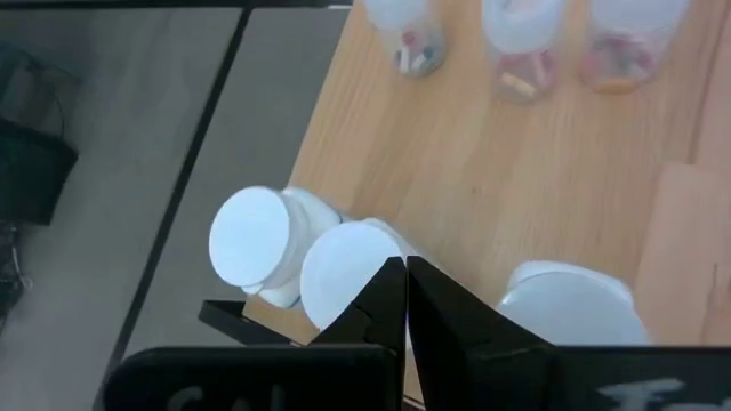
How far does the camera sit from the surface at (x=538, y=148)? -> about 7.2 in
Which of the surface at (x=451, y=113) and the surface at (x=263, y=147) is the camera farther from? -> the surface at (x=263, y=147)
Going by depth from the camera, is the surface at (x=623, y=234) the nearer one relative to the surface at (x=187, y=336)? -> yes
